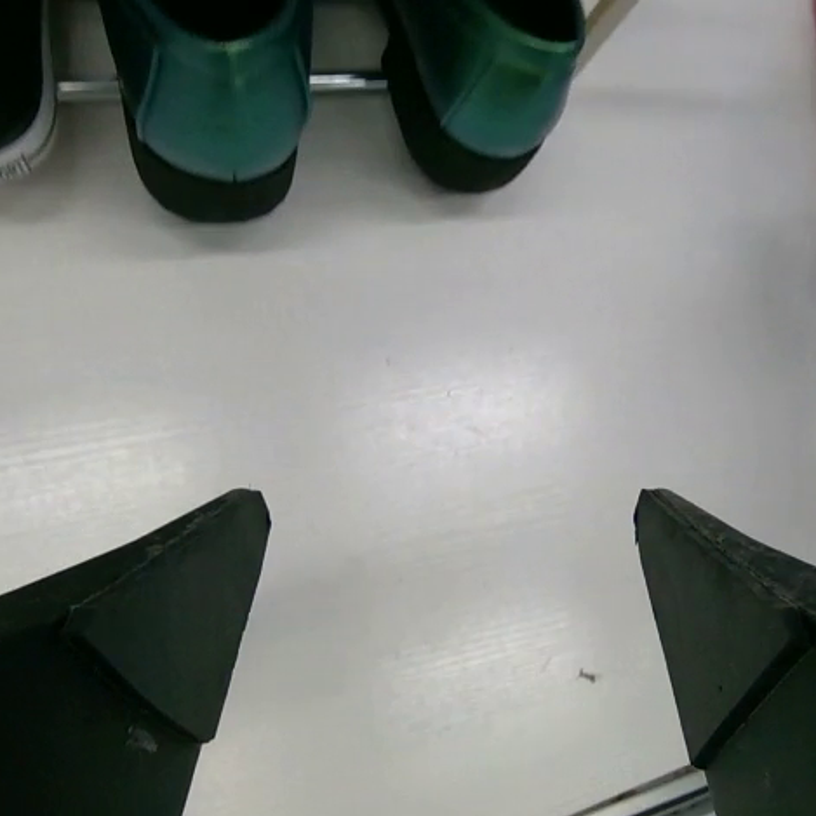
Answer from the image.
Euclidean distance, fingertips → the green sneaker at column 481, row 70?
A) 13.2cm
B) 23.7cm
B
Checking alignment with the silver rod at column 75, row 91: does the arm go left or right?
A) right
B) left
B
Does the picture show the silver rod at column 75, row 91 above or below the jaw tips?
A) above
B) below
A
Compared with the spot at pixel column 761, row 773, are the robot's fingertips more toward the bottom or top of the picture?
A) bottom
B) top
B
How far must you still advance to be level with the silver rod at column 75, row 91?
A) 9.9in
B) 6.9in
A
